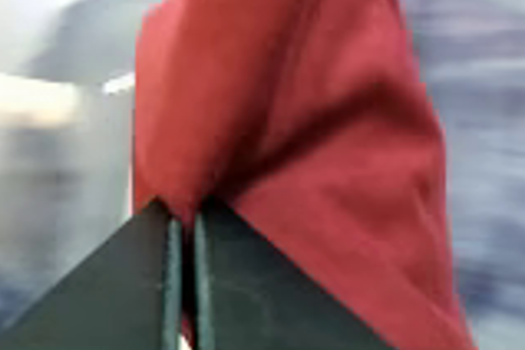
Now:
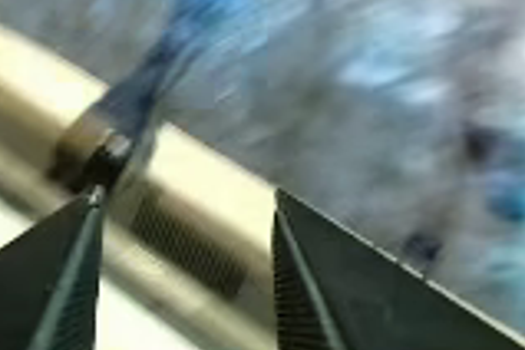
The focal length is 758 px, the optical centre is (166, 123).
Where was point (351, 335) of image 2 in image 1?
on the gripper
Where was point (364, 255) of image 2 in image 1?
on the gripper
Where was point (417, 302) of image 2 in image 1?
on the gripper
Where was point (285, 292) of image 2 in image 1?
on the gripper
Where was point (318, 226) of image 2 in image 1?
on the gripper
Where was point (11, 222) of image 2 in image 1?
out of view
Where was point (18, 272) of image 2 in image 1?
on the gripper
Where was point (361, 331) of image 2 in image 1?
on the gripper
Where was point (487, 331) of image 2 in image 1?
on the gripper
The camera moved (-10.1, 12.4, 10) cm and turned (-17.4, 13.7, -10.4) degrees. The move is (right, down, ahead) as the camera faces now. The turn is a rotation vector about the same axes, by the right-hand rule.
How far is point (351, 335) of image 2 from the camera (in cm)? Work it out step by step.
Match in image 1: it moves with the camera, so can't triangulate
Estimated depth: about 11.1 cm
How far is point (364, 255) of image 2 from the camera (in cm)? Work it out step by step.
Match in image 1: it moves with the camera, so can't triangulate
Estimated depth: about 12.9 cm
